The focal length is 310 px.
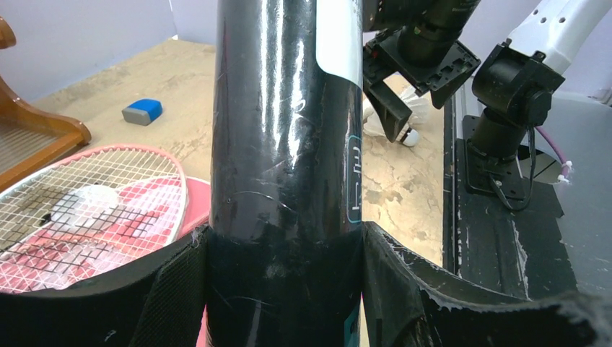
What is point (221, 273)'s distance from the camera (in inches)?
4.31

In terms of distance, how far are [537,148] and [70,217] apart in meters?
0.63

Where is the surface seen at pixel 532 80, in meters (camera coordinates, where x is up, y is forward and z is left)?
(0.109, 0.349, -0.252)

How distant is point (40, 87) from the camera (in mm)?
561

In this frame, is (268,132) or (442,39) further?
(442,39)

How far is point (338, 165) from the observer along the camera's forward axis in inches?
4.39

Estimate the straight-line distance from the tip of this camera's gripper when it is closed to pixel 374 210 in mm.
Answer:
251

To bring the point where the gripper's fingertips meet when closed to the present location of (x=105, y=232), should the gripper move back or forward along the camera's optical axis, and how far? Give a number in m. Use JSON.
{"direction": "forward", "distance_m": 0.161}

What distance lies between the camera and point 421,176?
433mm

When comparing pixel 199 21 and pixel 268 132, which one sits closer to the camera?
pixel 268 132

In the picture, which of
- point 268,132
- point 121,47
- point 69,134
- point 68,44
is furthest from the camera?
point 121,47

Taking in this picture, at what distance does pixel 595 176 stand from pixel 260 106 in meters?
0.53

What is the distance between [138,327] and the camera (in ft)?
0.25

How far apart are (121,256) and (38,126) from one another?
314 mm

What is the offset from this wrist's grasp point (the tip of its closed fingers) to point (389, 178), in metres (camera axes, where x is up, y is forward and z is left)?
(0.022, 0.278, -0.116)

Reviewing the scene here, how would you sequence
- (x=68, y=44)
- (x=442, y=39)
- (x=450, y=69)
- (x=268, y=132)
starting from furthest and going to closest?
(x=68, y=44) > (x=450, y=69) > (x=442, y=39) > (x=268, y=132)

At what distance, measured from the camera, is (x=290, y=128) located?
0.346ft

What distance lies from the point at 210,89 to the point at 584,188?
628 millimetres

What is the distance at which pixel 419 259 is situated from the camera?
102 millimetres

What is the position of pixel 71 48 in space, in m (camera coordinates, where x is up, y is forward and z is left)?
(0.248, 0.597, 0.467)

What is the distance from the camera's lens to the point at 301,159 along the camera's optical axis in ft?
0.35

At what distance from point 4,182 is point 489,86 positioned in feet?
1.96

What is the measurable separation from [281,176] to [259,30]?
0.05m

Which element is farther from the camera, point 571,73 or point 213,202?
point 571,73

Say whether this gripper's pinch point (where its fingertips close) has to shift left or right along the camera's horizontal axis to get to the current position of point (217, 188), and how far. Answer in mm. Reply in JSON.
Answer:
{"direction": "left", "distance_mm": 26}

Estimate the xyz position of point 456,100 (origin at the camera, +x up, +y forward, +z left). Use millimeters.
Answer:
(149, 604, -285)

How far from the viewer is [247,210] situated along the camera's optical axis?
105mm
